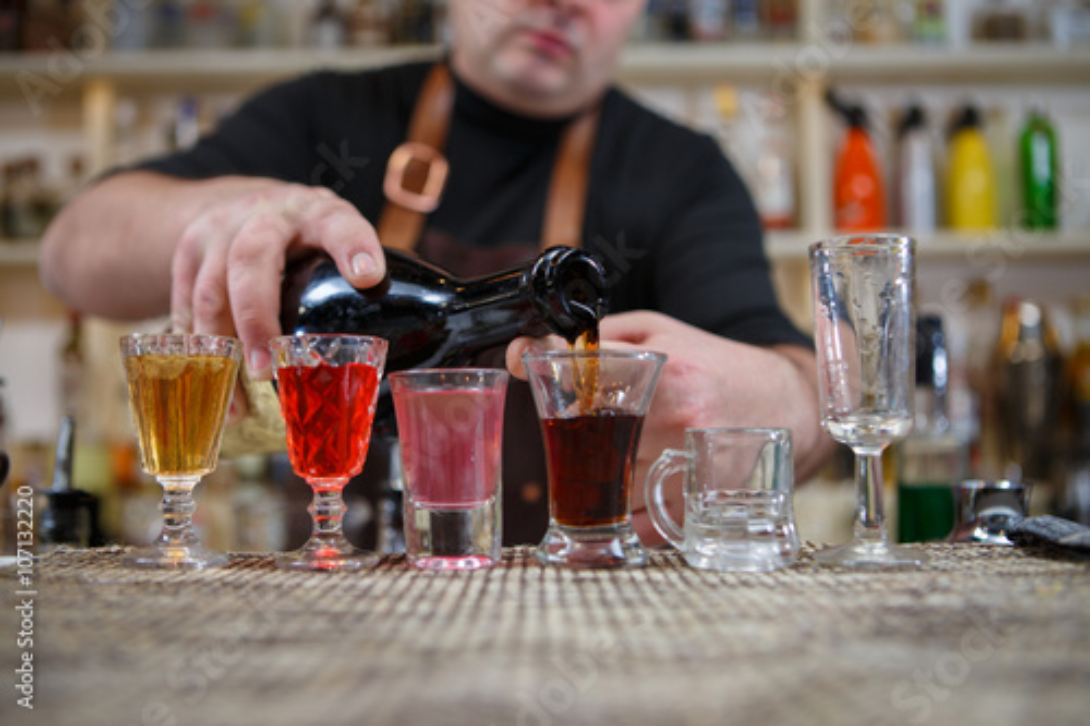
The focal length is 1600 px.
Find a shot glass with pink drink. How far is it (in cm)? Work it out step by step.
Position in the image: (452, 465)
Endpoints: (447, 369), (454, 570)
Size in pixels = sqrt((454 - 447)**2 + (570 - 369)**2) = 201 px
Actual size ~ 9.1 cm
Distance = focal length * actual size / size in pixels = 1600 * 9.1 / 201 = 72.4 cm
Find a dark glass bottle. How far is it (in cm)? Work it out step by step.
Position in the image: (447, 304)
Endpoints: (282, 312), (604, 299)
Size in pixels = sqrt((604 - 282)**2 + (312 - 299)**2) = 322 px
Actual size ~ 16.3 cm
Distance = focal length * actual size / size in pixels = 1600 * 16.3 / 322 = 81.0 cm
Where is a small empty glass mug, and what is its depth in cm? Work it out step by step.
Position in the image: (729, 500)
Endpoints: (687, 430), (772, 567)
Size in pixels = sqrt((772 - 687)**2 + (567 - 430)**2) = 161 px
Actual size ~ 7.3 cm
Distance = focal length * actual size / size in pixels = 1600 * 7.3 / 161 = 72.5 cm
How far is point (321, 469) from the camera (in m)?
0.74
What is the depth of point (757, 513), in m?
0.72
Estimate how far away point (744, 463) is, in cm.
72.9
